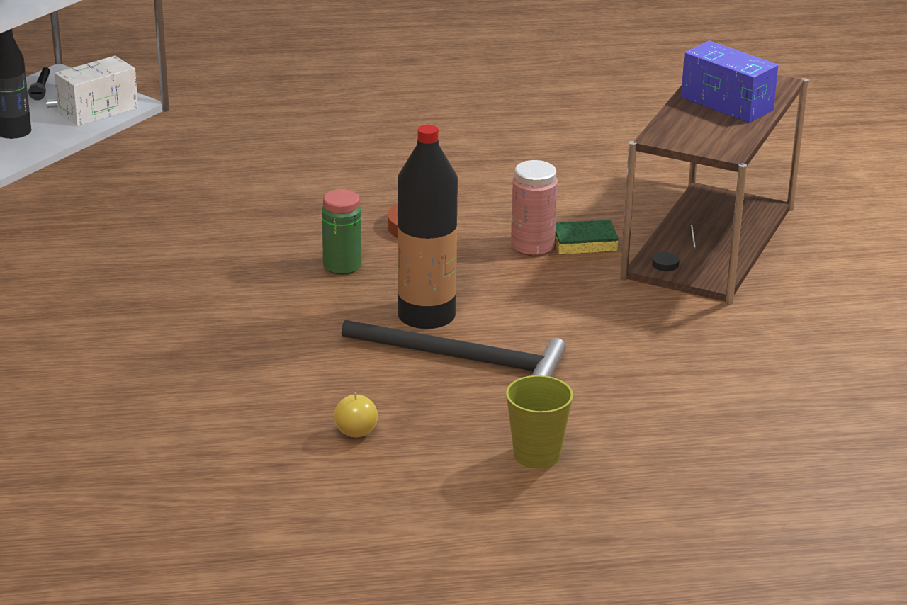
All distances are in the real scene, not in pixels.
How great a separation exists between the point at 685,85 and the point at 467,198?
0.439 m

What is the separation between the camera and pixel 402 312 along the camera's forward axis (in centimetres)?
300.3

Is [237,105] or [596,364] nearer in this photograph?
[596,364]

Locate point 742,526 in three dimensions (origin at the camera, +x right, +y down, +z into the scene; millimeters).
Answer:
(374, 290, 2588)

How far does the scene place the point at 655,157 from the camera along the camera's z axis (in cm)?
349.4

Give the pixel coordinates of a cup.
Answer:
(538,419)

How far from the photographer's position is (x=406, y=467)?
8.826 ft

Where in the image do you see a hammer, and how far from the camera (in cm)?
(460, 348), 291.0 cm

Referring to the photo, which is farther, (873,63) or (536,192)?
(873,63)

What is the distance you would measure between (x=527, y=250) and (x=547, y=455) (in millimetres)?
577

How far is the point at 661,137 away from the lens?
3026mm

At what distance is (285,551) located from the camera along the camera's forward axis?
2530 millimetres

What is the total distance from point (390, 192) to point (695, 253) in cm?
53.9

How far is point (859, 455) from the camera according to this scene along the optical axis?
8.946ft

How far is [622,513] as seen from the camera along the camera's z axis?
8.558ft

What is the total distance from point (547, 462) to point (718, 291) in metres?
0.532

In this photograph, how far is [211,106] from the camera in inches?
143.59

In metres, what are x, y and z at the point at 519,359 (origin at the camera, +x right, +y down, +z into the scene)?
(0.095, 0.082, 2.887)

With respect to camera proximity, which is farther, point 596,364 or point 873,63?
point 873,63
